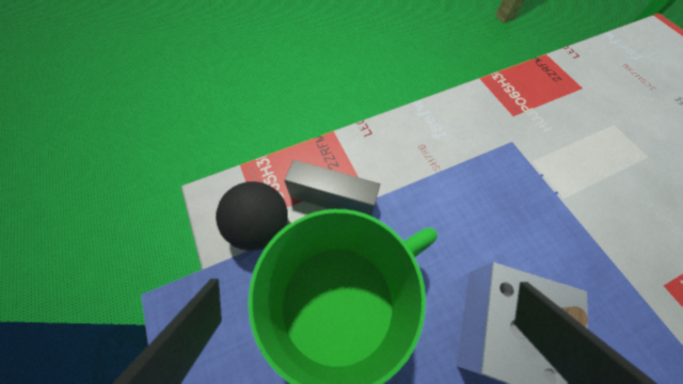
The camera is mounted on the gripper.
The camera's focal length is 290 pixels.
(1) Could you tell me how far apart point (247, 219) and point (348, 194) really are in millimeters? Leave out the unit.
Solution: 81
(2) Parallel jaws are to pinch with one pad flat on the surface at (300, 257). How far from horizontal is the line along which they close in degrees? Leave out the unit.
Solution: 2
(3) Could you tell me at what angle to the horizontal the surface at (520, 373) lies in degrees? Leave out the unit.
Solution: 0
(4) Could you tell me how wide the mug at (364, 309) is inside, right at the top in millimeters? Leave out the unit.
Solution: 91
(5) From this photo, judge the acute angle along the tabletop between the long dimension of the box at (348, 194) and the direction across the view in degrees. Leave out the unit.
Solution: 17
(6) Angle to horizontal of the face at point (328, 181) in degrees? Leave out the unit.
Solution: 0
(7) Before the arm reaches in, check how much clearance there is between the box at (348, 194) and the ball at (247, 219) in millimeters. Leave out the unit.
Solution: 9
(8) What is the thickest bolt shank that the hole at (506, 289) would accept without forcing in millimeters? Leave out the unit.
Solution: 10
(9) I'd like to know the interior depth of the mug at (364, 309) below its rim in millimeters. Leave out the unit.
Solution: 84
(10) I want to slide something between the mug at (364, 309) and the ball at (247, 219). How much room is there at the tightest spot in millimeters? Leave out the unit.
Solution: 21
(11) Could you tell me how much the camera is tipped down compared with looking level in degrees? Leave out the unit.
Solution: 65
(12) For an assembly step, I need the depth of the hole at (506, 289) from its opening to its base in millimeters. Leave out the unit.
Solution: 14
